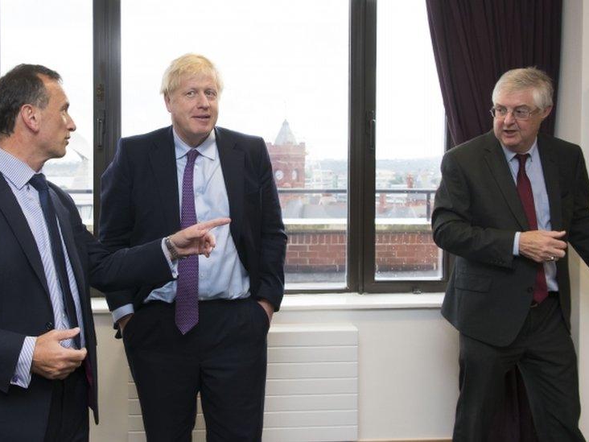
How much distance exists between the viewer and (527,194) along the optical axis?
2403 mm

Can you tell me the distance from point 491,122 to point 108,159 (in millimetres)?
1807

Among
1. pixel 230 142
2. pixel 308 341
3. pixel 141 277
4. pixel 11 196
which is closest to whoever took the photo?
pixel 11 196

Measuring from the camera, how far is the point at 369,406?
10.0 feet

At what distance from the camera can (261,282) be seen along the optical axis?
7.29 ft

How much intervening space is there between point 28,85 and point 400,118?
2.04 meters

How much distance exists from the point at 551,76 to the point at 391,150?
0.80 meters

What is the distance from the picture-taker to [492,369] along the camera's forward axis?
7.75ft

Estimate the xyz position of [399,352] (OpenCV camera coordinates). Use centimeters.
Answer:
(49, 62, 306)

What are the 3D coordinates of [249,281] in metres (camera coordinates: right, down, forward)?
(-0.15, 0.20, 2.19)

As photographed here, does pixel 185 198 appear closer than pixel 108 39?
Yes

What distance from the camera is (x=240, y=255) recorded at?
2.17 m

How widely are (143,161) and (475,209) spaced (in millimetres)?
1207

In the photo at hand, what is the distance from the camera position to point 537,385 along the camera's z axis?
2404mm

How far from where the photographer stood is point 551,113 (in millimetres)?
3011

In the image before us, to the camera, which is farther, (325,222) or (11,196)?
(325,222)

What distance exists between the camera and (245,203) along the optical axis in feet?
7.19

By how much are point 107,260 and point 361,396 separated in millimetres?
1619

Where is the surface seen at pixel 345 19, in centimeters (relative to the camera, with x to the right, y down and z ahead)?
(25, -100, 321)

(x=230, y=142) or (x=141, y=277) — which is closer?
(x=141, y=277)

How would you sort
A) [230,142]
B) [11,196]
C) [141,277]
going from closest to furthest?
1. [11,196]
2. [141,277]
3. [230,142]

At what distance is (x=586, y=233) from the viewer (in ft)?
8.16

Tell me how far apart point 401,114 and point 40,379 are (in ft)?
7.41
